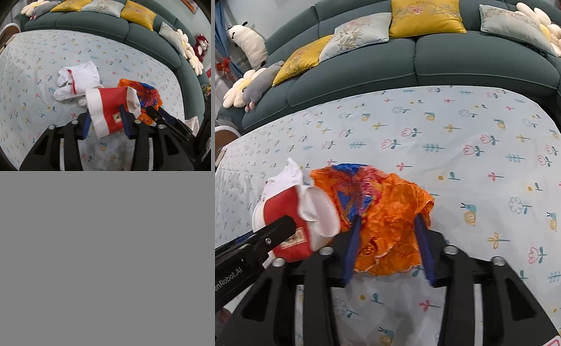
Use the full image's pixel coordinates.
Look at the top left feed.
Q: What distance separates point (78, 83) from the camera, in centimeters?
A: About 13.9 centimeters from the camera.
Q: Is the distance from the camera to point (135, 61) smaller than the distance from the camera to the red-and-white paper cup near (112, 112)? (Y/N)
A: N
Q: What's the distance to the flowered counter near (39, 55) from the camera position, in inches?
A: 6.9 inches from the camera.
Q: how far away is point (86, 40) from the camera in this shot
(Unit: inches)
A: Roughly 9.7 inches from the viewpoint.
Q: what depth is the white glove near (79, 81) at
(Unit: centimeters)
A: Around 14.1 centimeters.
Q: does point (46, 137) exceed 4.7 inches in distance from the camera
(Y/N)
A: N
